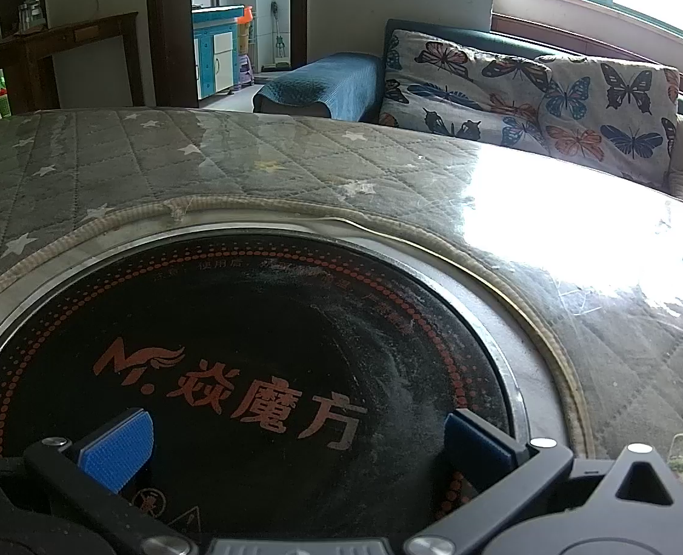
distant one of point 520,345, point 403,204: Point 403,204.
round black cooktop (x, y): 237,367
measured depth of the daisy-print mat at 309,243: Daisy-print mat not found.
